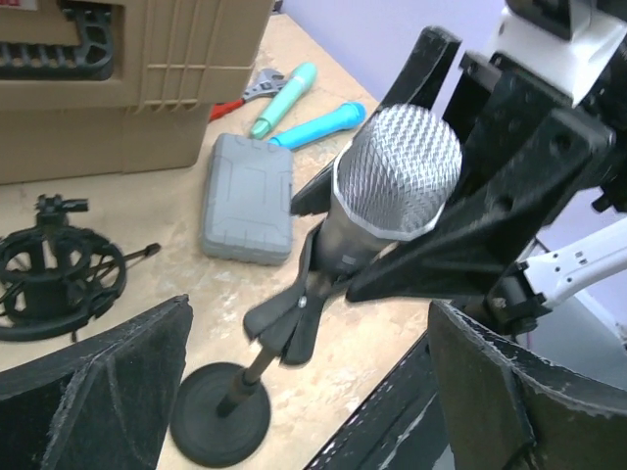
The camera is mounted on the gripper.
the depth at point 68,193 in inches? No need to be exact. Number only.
22

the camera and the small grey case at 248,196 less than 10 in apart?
nope

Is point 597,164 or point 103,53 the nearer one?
point 597,164

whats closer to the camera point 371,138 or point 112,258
point 371,138

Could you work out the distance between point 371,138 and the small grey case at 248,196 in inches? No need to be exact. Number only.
18

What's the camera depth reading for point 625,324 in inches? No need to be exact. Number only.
30

